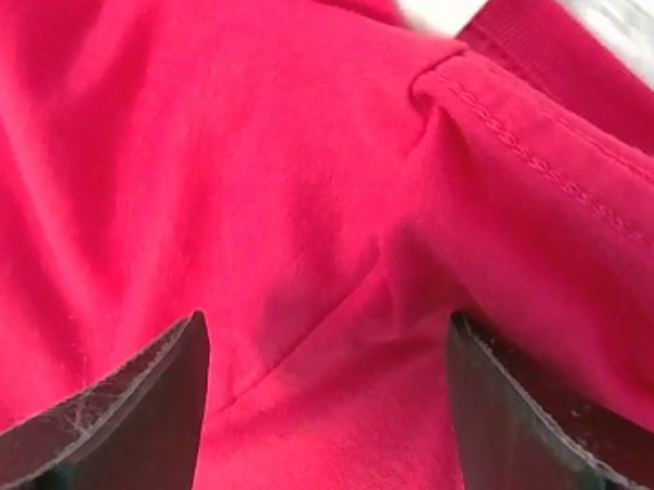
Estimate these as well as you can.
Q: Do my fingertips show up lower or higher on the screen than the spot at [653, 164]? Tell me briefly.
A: The fingertips are lower in the photo.
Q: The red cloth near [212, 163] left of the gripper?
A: yes
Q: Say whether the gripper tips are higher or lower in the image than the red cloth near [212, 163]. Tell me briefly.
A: In the image, the gripper tips appear lower than the red cloth near [212, 163].
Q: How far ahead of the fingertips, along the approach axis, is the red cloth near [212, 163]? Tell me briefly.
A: 41 mm along the approach axis.
